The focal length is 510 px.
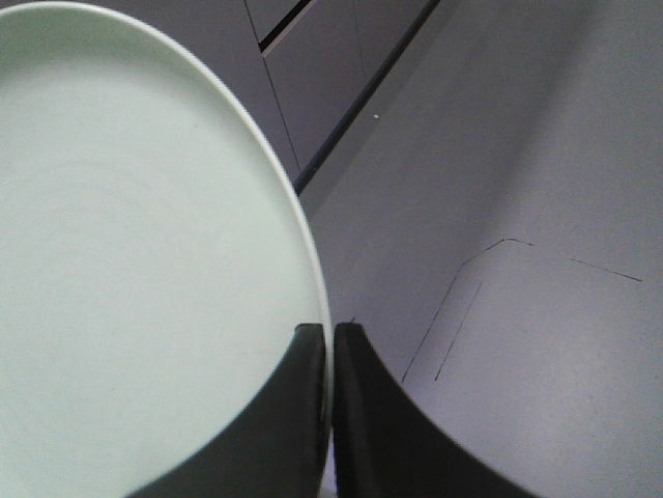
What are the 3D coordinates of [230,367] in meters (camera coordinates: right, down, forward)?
(-0.032, 0.043, 0.164)

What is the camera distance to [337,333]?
0.366 ft

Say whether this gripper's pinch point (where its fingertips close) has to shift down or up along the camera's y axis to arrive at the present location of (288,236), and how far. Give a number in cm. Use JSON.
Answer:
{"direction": "up", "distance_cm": 2.9}

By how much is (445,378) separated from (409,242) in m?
0.36

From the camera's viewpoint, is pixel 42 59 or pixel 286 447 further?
pixel 42 59

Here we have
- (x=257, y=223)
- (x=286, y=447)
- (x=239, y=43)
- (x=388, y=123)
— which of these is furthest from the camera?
(x=388, y=123)

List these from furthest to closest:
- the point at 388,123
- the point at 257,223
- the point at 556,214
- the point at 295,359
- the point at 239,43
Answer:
the point at 388,123 → the point at 556,214 → the point at 239,43 → the point at 257,223 → the point at 295,359

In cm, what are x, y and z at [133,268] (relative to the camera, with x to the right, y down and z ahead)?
(-6.9, 1.2, 18.1)

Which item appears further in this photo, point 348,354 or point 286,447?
point 348,354

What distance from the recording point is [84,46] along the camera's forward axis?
18.6 centimetres

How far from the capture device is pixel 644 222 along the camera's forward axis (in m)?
1.25

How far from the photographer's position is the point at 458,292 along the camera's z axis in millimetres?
1224

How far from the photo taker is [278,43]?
1187 millimetres

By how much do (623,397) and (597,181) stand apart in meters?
0.57

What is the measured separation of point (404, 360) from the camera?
1.15 m

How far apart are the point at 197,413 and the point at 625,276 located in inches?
49.28

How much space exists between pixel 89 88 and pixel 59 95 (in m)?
0.01

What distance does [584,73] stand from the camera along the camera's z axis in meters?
1.58

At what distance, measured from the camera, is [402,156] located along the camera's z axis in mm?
1505

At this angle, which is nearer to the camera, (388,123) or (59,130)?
(59,130)

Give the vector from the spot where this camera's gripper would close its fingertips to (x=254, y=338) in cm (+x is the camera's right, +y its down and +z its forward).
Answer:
(-2.3, 0.3, 4.0)

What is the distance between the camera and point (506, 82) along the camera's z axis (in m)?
1.61

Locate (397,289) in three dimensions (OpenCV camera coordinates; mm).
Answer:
(168, 139, 1259)

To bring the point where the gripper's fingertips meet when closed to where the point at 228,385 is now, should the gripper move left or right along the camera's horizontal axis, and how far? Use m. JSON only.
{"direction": "left", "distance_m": 0.032}

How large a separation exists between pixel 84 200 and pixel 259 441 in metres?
0.14

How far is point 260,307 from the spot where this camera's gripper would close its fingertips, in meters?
0.04

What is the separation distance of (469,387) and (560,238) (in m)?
0.45
